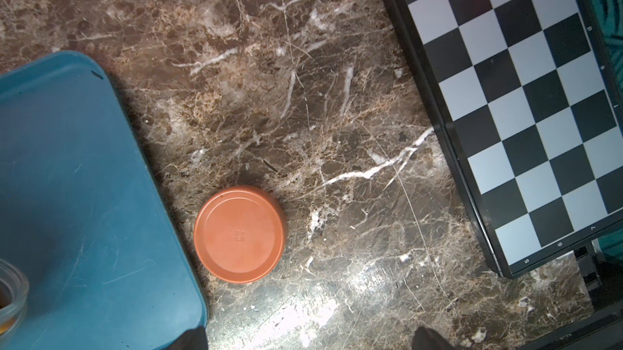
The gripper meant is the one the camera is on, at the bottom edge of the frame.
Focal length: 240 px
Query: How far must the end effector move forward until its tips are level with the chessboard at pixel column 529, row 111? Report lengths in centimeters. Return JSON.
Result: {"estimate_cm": 15.7}
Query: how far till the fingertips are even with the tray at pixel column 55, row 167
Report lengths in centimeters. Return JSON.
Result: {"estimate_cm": 14.4}
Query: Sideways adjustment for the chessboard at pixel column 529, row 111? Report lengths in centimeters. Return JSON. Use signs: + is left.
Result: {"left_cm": -18.7}
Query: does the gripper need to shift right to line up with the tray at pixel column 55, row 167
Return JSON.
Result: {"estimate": false}
